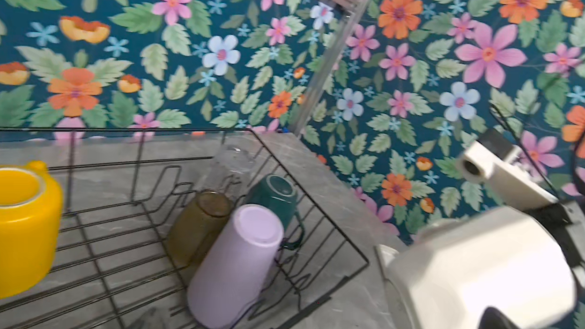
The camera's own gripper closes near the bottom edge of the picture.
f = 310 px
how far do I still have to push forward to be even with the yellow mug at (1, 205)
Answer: 163 mm
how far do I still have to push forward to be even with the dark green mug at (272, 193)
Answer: 311 mm
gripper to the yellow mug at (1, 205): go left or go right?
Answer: Left
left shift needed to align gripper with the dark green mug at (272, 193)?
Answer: Yes
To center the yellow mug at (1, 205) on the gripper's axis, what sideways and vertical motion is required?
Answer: Left by 277 mm, down by 75 mm
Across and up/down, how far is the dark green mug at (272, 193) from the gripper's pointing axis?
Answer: Left by 69 mm, down by 167 mm
